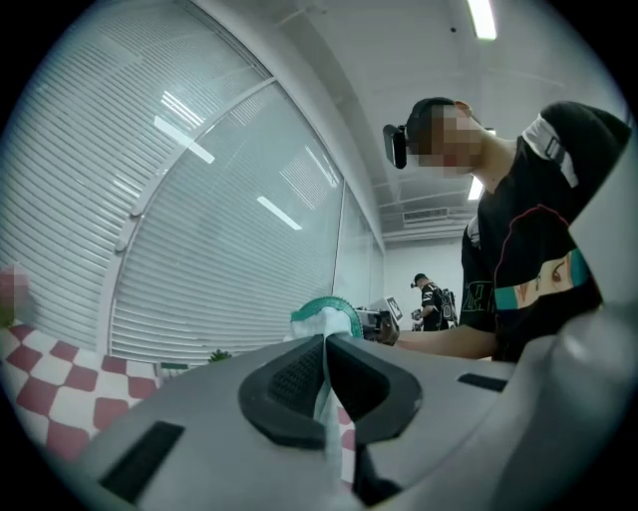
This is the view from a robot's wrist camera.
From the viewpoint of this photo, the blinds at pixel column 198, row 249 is 40.3 centimetres away.
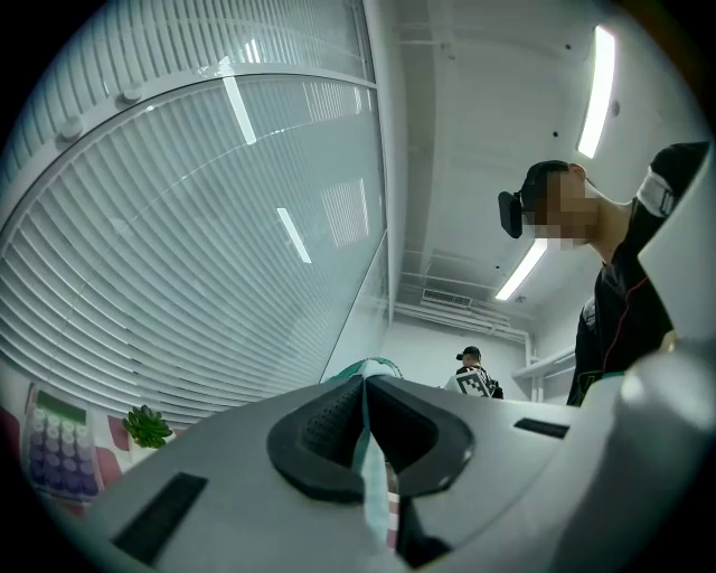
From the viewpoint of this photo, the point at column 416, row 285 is 312.5 centimetres away.
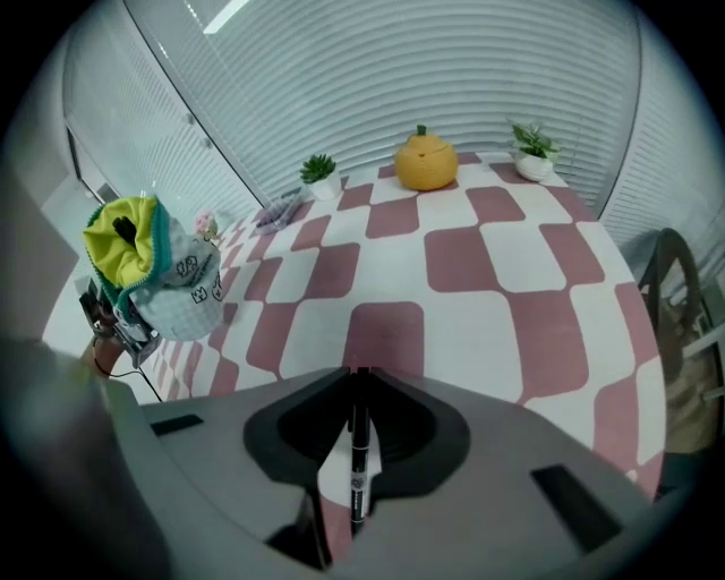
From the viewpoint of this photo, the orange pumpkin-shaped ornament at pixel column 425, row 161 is 18.6 centimetres away.
